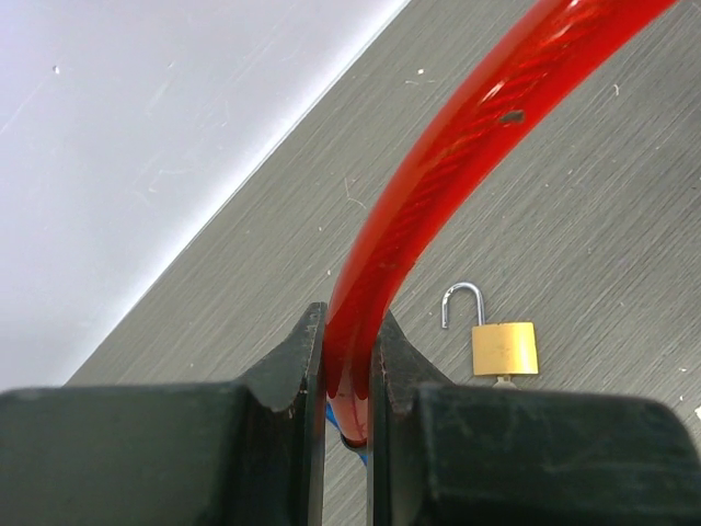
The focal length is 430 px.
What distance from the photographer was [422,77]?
49.8 cm

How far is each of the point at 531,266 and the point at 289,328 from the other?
9.65 inches

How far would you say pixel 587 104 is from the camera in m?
0.386

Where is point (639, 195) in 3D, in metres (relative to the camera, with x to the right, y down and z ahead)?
(0.228, -0.055, 0.337)

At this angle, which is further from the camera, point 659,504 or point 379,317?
point 379,317

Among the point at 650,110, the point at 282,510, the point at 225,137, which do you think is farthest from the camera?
the point at 225,137

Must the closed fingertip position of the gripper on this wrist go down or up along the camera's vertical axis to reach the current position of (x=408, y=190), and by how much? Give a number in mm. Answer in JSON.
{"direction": "up", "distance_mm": 30}

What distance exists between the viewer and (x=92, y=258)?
546 millimetres

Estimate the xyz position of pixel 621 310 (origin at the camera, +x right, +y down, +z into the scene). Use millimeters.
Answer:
(199, 34, 313)

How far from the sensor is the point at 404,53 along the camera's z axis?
52.8 cm

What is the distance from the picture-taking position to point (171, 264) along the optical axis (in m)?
0.595

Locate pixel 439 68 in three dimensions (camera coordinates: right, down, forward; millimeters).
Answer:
(102, -225, 490)

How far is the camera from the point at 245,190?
0.576 m

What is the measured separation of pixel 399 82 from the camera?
0.513 metres

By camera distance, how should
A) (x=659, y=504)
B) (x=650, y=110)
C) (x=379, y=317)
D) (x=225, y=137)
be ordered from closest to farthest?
(x=659, y=504) → (x=379, y=317) → (x=650, y=110) → (x=225, y=137)

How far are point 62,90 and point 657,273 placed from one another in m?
0.560

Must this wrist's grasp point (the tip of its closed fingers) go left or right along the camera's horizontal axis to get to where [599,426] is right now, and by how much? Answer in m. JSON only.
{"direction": "right", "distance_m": 0.022}

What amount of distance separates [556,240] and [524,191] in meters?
0.057

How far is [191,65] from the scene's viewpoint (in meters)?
0.485

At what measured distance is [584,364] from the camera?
312mm

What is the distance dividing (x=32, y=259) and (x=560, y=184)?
0.581 meters

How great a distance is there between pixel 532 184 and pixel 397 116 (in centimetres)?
18.4

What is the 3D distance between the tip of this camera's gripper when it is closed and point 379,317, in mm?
54

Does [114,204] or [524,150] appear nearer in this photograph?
[524,150]

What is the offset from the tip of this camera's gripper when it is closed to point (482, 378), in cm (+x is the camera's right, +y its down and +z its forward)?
(10.7, 7.3, 19.0)

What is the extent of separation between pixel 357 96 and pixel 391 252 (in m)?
0.501

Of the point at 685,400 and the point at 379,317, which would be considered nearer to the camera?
the point at 379,317
